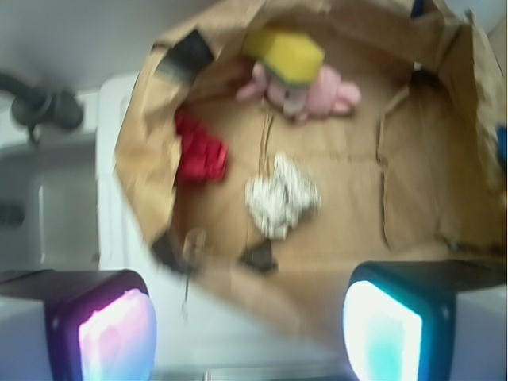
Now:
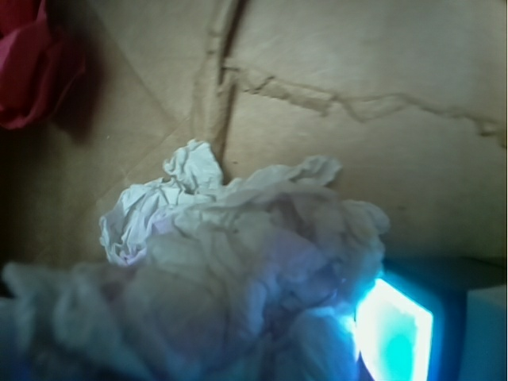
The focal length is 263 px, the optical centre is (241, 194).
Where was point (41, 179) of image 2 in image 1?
[205, 202]
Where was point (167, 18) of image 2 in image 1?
[246, 146]
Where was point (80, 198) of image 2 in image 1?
[223, 204]
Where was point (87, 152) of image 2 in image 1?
[225, 188]
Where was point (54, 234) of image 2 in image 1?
[211, 221]
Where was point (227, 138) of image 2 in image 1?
[269, 174]
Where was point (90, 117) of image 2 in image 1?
[225, 177]
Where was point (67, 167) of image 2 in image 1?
[217, 195]
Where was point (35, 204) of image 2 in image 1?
[202, 212]
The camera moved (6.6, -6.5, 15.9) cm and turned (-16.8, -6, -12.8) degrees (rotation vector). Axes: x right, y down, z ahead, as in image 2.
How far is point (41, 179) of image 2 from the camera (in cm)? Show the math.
Match in image 1: (205, 202)
Lens distortion: too large to triangulate
Depth by eye ≈ 8.3 cm
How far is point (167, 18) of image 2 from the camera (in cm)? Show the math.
Match in image 1: (246, 146)
Lens distortion: too large to triangulate
Depth by eye ≈ 6.4 cm
